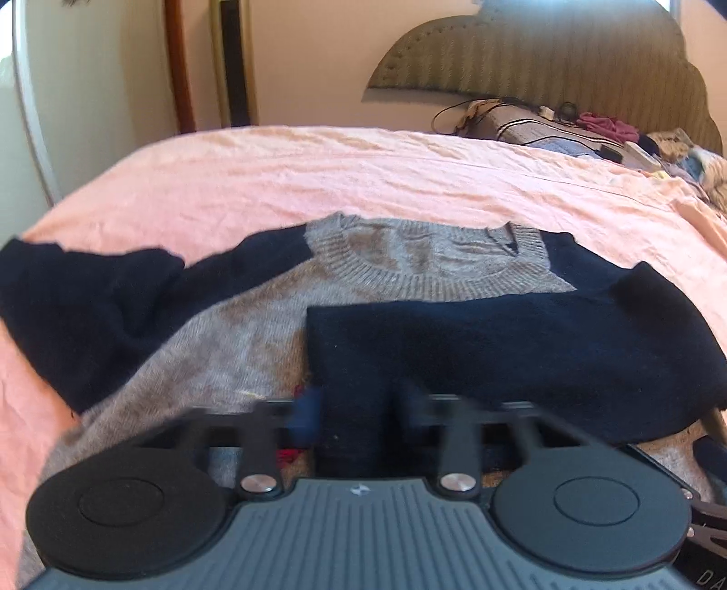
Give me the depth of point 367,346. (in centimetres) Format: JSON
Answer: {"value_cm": 16.8}
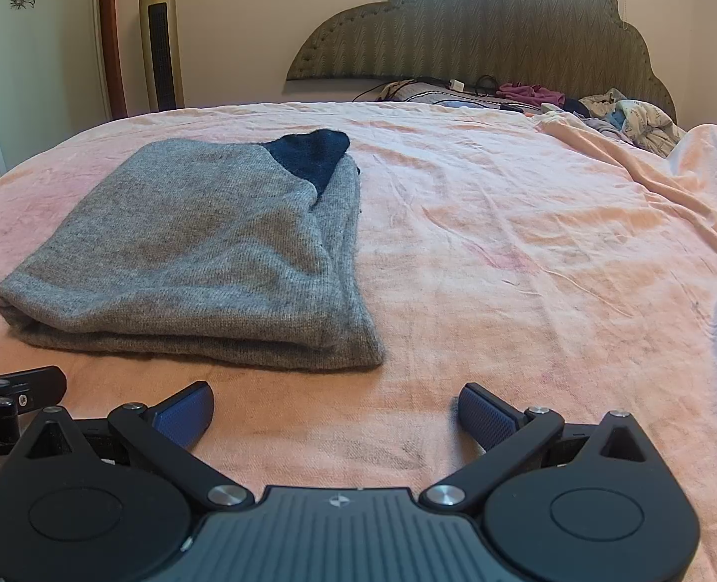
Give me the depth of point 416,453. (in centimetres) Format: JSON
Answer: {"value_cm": 12.1}
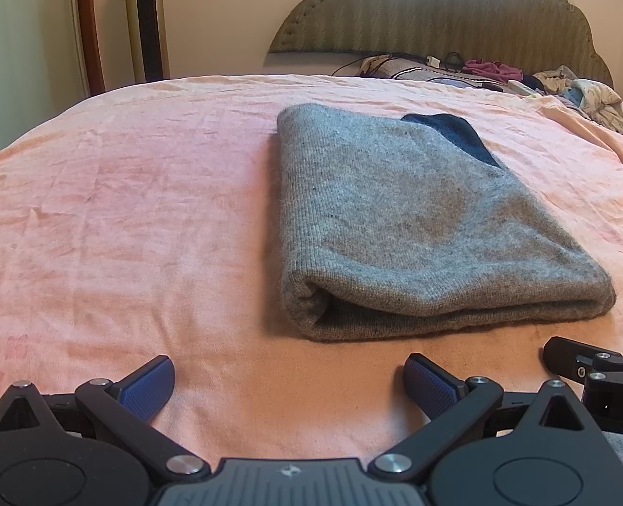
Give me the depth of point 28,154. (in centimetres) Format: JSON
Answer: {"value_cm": 34.9}
